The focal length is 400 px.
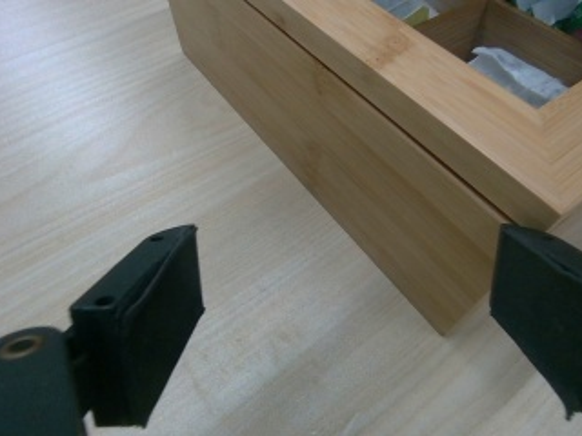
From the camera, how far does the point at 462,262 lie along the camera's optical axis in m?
0.116

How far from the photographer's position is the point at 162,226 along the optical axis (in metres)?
0.186

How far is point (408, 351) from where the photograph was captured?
0.152m

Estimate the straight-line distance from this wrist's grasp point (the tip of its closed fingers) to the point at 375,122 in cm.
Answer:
3.8

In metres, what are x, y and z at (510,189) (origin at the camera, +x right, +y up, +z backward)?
(0.052, 0.007, -0.090)

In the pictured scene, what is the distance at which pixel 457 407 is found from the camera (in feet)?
0.462

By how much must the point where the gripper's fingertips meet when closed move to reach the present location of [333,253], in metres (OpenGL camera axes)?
(0.002, -0.008, -0.064)

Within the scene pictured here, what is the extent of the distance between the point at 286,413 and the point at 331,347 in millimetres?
29

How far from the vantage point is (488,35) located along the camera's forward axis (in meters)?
0.154

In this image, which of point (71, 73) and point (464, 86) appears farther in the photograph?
point (71, 73)

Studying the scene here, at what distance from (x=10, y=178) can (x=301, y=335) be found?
164 mm

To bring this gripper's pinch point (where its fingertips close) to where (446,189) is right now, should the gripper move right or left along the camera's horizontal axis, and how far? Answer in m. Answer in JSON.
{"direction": "right", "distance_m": 0.026}

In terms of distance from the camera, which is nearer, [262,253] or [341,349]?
[341,349]

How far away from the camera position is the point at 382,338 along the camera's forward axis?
0.155 m

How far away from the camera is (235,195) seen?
195 millimetres

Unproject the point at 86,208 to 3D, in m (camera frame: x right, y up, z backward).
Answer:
(-0.096, 0.005, -0.193)

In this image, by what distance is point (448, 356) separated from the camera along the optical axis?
0.150 m

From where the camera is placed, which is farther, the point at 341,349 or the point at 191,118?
the point at 191,118

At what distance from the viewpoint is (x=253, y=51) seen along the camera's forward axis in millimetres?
167

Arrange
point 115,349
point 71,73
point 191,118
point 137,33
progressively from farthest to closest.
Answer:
point 137,33 > point 71,73 > point 191,118 > point 115,349

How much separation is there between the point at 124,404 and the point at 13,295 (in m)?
0.133

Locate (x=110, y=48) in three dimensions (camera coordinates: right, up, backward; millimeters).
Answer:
(-117, 110, -262)

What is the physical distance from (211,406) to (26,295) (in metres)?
0.092

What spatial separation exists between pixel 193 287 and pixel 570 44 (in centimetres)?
15.1

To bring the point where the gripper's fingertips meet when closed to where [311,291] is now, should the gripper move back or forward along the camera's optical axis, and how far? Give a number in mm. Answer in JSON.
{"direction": "forward", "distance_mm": 54}

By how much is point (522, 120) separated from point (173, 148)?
16.8 cm

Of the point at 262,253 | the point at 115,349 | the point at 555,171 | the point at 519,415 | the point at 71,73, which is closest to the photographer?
the point at 115,349
